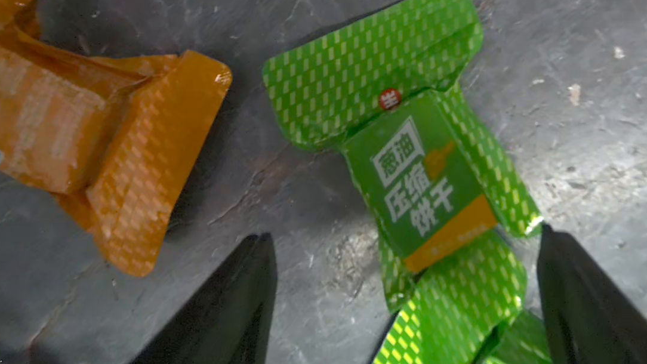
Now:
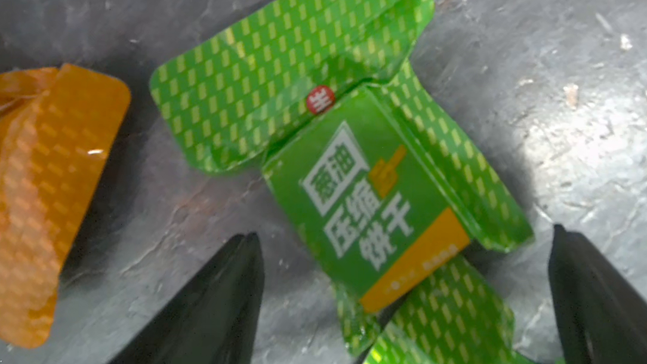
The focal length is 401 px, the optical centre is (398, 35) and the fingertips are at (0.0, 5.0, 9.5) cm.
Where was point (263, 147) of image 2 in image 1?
[342, 130]
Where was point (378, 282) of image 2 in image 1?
[421, 247]
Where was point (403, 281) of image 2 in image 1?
[441, 249]
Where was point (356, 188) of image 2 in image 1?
[413, 169]
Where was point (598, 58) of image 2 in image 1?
[596, 65]
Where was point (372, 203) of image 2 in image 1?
[424, 182]
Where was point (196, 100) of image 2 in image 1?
[293, 87]
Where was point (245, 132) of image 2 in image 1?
[328, 117]
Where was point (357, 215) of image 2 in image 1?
[411, 190]
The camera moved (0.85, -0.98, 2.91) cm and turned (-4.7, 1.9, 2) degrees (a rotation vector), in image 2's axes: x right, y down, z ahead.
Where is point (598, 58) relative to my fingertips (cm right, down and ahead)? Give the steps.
In image 1: (596, 65)
Lens distortion: small
With the camera's turn undone = (596, 65) rotated by (4.7, -1.9, -2) degrees = (580, 25)
Shift in y = 25 - 58 = -33 px
Pixels from centre = 25 - 35 = -10 px
Depth = (focal length * move down - pixels from centre * move ahead) / shift = (401 * (-0.98) - (-10) * 2.91) / (-33) = (-392.98 - (-29.1)) / (-33) = -363.88 / (-33) = 11.0 cm
Right of the camera = (x - centre x) * depth / focal length = (598 - 398) * 11.0 / 401 = 5.5 cm
Down from the camera = (y - centre y) * depth / focal length = (58 - 35) * 11.0 / 401 = 0.6 cm
Offset = (right, down, depth) - fingertips = (5.5, 0.6, 11.0) - (0.0, 5.0, 9.5) = (5.5, -4.4, 1.5) cm
Between the fingers? no
